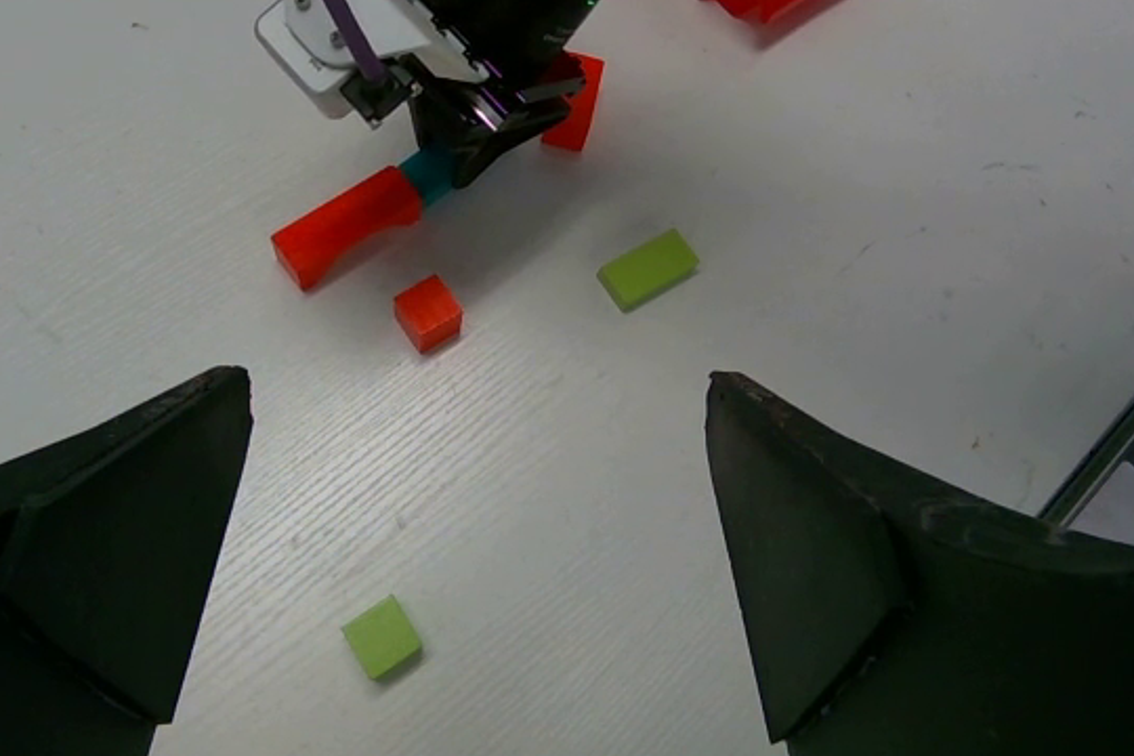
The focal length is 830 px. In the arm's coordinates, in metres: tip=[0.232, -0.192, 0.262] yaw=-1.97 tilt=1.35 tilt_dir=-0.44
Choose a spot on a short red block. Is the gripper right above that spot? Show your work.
Short red block: at (427, 309)
Going straight down, the gripper lands at: (419, 577)
Error right in the picture: about -0.002 m
Error up in the picture: about 0.122 m
Picture right, in the arm's axes = (cos(yaw), sin(yaw)) = (cos(-1.97), sin(-1.97)) = (-0.389, -0.921)
Picture up, in the arm's axes = (-sin(yaw), cos(yaw)) = (0.921, -0.389)
Move = error right * picture right + error up * picture up = -0.002 * (-0.389, -0.921) + 0.122 * (0.921, -0.389) = (0.113, -0.046) m
New position = tip + move = (0.232, -0.192) + (0.113, -0.046) = (0.345, -0.238) m
Distance to move = sqrt(0.113^2 + (-0.046)^2) = 0.122 m
Lined up (within 0.02 m)? 0.122 >= 0.02, so no
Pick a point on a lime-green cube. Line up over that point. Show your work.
Lime-green cube: at (381, 635)
Going straight down, the gripper lands at: (419, 577)
Error right in the picture: about -0.015 m
Error up in the picture: about -0.026 m
Picture right, in the arm's axes = (cos(yaw), sin(yaw)) = (cos(-1.97), sin(-1.97)) = (-0.389, -0.921)
Picture up, in the arm's axes = (-sin(yaw), cos(yaw)) = (0.921, -0.389)
Move = error right * picture right + error up * picture up = -0.015 * (-0.389, -0.921) + (-0.026) * (0.921, -0.389) = (-0.018, 0.024) m
New position = tip + move = (0.232, -0.192) + (-0.018, 0.024) = (0.214, -0.168) m
Distance to move = sqrt((-0.018)^2 + 0.024^2) = 0.030 m
Already lined up (within 0.02 m)? 0.030 >= 0.02, so no
